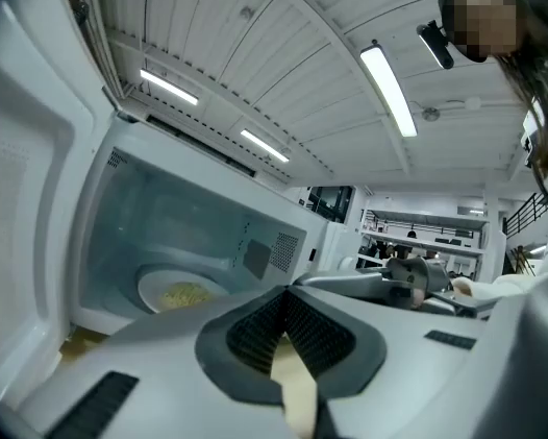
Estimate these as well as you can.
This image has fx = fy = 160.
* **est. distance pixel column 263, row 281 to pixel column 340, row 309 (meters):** 0.264
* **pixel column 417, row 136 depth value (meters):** 1.553
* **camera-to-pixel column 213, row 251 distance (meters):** 0.440
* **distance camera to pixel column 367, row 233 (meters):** 2.484
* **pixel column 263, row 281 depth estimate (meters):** 0.317
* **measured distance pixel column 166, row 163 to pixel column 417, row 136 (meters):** 2.798
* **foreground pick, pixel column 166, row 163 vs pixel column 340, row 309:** pixel column 340, row 309
